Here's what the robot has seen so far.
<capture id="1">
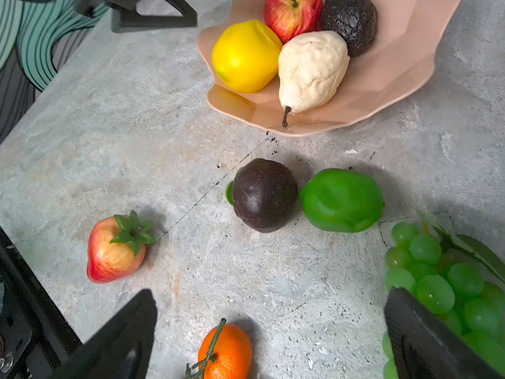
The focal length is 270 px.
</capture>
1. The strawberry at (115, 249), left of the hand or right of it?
left
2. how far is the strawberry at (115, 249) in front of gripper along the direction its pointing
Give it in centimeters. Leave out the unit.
12.7
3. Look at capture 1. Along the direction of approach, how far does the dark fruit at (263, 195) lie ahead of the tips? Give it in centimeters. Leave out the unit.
11.4
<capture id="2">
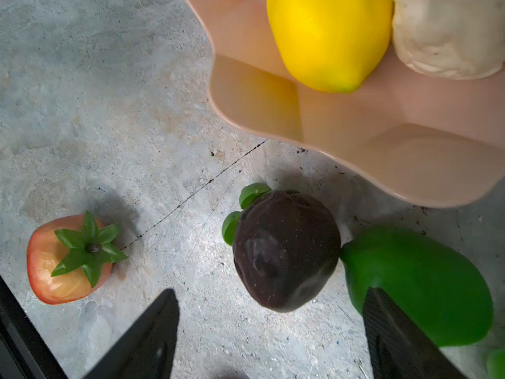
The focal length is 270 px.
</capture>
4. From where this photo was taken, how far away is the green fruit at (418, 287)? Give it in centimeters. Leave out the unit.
11.8
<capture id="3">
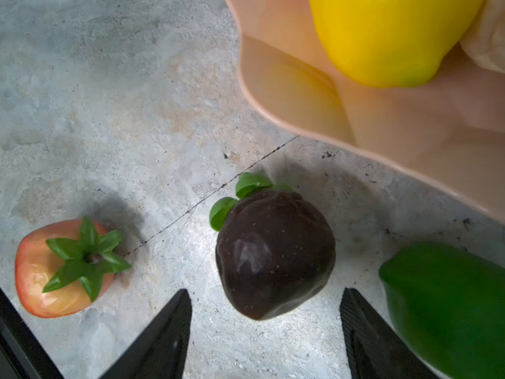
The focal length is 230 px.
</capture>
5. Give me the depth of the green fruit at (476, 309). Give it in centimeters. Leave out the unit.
8.7
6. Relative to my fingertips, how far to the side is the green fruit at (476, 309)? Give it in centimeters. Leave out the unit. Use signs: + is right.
+8.0
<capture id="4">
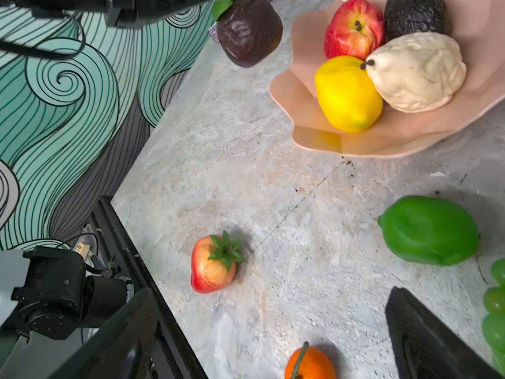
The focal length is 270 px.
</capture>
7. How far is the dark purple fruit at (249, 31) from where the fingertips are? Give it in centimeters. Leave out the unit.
20.2
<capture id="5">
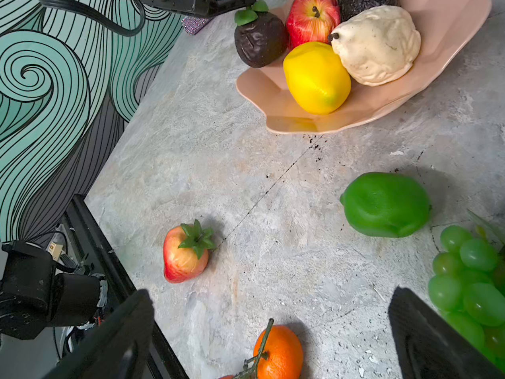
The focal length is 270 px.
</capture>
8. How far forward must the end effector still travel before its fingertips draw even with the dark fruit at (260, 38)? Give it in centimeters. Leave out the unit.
25.4
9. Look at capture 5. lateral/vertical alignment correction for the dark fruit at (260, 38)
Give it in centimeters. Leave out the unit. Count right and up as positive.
(-0.8, +5.7)
